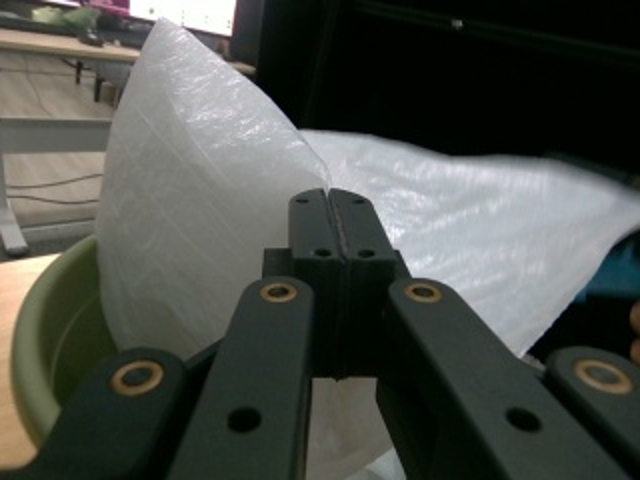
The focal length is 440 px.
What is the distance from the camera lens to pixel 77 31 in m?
1.461

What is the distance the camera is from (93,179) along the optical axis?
85.32 inches

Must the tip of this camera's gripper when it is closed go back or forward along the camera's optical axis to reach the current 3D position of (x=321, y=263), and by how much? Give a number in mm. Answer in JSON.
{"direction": "back", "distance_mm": 23}

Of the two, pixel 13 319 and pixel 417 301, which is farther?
pixel 13 319

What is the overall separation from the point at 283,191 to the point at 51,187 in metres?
2.255

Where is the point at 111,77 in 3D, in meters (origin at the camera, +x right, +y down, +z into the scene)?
(-1.592, -1.240, 3.212)

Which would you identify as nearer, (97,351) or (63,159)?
(97,351)

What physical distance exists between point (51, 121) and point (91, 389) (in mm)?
1968

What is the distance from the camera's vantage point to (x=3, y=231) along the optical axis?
4.988ft

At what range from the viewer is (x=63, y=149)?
173.5 centimetres

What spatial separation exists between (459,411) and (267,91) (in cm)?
182.4

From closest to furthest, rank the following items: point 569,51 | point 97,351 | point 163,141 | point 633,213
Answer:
point 163,141 → point 633,213 → point 97,351 → point 569,51

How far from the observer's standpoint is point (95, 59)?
132.3cm

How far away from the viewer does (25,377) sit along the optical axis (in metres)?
0.139

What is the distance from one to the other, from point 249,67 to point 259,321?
1.885 metres

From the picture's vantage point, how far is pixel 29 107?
114.52 inches

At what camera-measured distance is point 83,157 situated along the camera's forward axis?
2.357 meters

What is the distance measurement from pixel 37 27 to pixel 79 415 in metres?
1.786

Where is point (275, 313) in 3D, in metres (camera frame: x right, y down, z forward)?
(-0.007, 0.012, 0.070)

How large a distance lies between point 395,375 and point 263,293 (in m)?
0.030

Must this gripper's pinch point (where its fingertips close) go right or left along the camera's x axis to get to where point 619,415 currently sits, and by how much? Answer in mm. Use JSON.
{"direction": "right", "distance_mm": 37}

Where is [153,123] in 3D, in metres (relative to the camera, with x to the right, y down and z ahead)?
(-0.067, -0.047, 0.169)

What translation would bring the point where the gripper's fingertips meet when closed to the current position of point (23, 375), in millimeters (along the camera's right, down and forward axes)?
(-99, 50, 32)

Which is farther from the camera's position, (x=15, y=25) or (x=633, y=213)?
(x=15, y=25)

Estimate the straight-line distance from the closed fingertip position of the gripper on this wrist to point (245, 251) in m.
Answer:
0.047

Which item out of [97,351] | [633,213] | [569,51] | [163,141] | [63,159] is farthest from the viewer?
[63,159]

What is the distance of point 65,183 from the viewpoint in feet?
6.725
